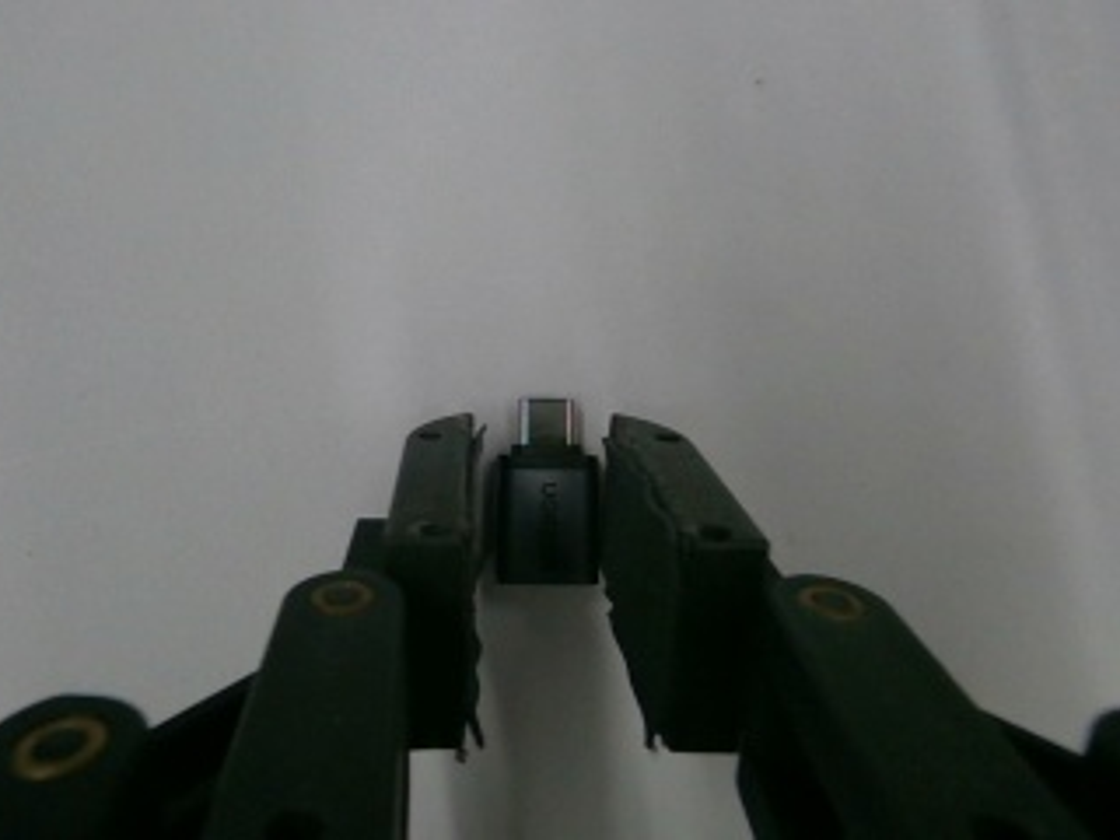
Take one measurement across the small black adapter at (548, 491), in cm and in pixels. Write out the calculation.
Real span ≈ 1.2 cm
Endpoints: (498, 491), (596, 491)
Apparent span = 596 - 498 = 98 px
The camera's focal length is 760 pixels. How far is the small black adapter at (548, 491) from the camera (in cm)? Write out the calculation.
Depth = focal length × real span / apparent span = 760 × 1.2 / 98 = 9.3 cm
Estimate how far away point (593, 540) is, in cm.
9.5
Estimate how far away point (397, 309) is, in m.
0.116
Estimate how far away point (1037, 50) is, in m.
0.118
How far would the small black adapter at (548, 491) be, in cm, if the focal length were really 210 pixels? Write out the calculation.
Depth = focal length × real span / apparent span = 210 × 1.2 / 98 = 2.6 cm
